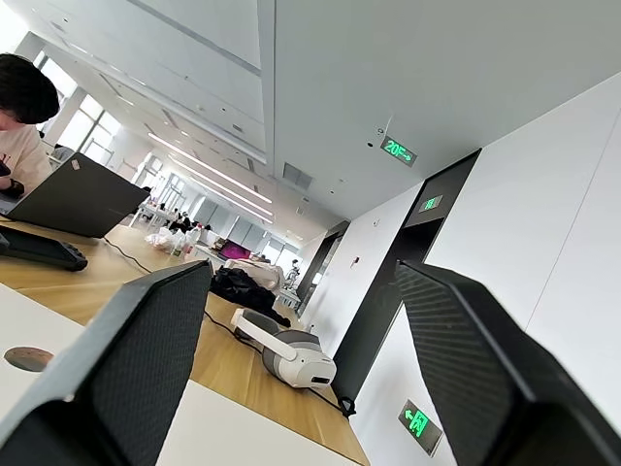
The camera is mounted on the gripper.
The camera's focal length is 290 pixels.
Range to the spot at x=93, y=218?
Close to 0.917 m.

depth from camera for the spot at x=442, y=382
About 0.075 m.

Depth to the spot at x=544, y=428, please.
It's roughly 0.050 m from the lens.

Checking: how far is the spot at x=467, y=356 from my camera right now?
The depth is 0.066 m.

